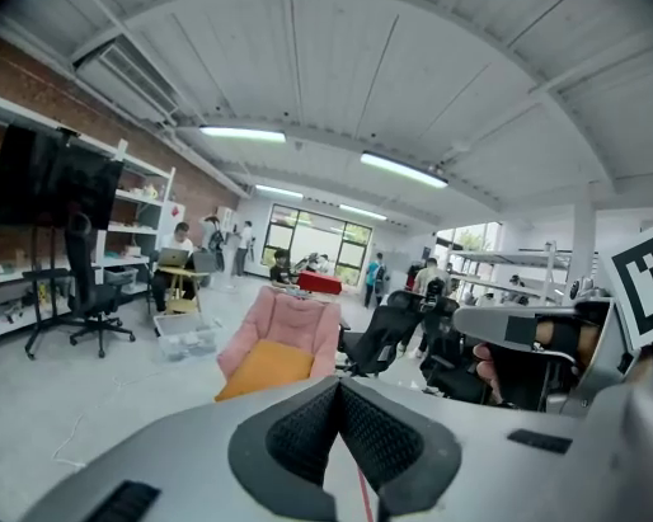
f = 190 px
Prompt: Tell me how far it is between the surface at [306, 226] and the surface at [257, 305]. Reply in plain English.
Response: The real-world distance between the surface at [306, 226] and the surface at [257, 305] is approximately 4.26 m.

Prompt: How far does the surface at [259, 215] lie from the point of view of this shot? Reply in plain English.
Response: The distance from the camera to the surface at [259, 215] is 5.48 m.

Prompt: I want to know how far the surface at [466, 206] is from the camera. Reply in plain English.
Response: Relative to the camera, the surface at [466, 206] sits at a depth of 3.24 m.

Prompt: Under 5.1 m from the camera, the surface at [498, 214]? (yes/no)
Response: Yes.

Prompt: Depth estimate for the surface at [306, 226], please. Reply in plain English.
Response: The surface at [306, 226] has a depth from the camera of 5.34 m.

